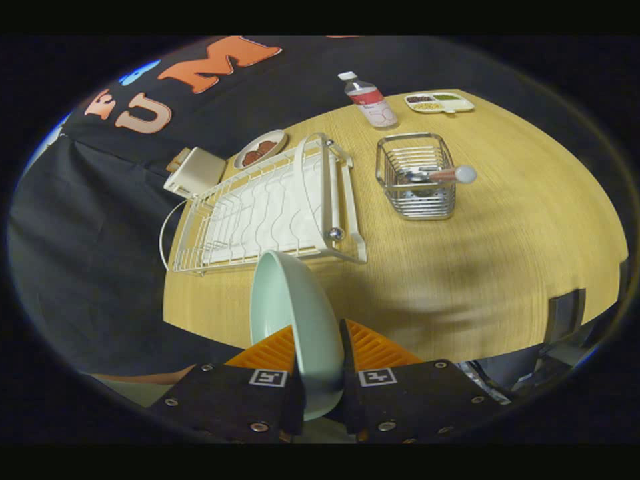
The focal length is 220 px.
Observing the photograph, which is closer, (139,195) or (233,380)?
(233,380)

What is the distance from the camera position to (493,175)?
0.810ft

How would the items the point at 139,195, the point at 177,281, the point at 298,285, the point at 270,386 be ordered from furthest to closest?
the point at 139,195 > the point at 177,281 > the point at 298,285 > the point at 270,386

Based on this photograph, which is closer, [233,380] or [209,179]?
[233,380]

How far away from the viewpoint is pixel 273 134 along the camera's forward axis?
59.4 centimetres

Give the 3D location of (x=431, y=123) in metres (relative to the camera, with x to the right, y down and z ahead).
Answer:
(0.218, -0.267, 0.331)

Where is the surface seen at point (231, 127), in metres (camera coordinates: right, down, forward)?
(-0.331, -0.495, 0.675)

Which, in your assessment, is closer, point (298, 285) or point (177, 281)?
point (298, 285)

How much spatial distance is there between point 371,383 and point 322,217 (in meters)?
0.237

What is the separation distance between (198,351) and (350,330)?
131.4cm

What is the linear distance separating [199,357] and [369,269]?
125.9 centimetres

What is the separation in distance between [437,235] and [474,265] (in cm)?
7.3

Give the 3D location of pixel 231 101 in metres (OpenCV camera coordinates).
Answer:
(-0.303, -0.554, 0.562)

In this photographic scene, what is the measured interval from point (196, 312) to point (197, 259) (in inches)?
6.69

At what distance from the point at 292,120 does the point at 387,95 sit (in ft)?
1.152

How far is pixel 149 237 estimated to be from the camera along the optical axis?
0.908 m

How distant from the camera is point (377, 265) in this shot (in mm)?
305

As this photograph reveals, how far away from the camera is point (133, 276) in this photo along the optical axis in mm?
796

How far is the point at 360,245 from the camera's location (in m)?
0.326

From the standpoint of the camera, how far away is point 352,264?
1.069 feet

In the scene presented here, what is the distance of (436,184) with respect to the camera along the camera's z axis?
0.207 m

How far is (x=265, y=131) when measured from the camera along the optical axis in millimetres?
705

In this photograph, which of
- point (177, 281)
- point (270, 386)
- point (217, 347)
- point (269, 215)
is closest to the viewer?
point (270, 386)
